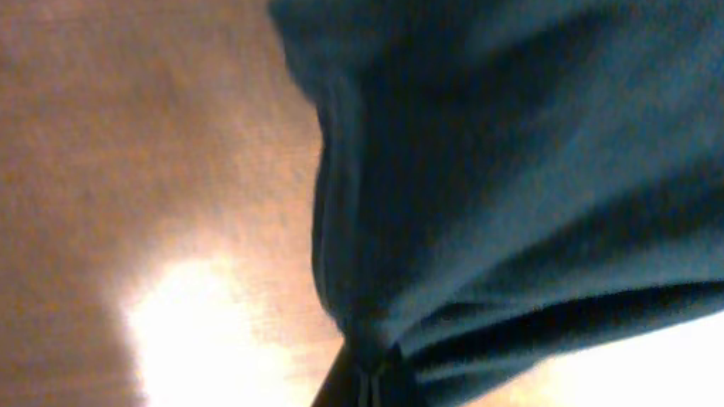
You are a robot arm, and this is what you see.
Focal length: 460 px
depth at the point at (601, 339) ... 20 cm.
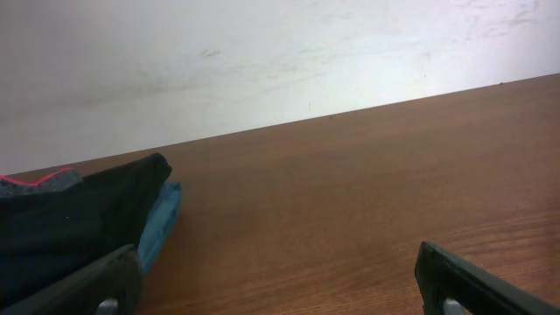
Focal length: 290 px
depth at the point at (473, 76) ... 64 cm.
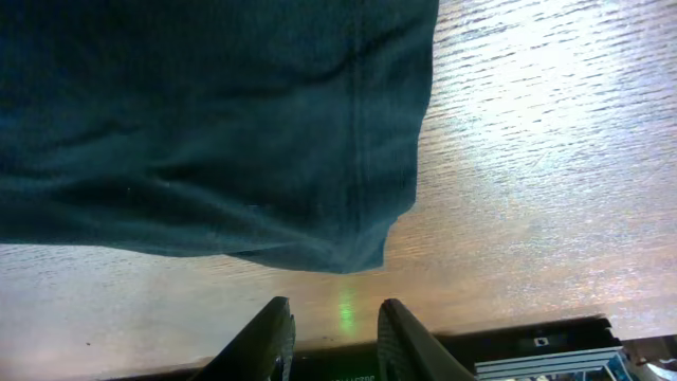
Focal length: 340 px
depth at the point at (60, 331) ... 24 cm.
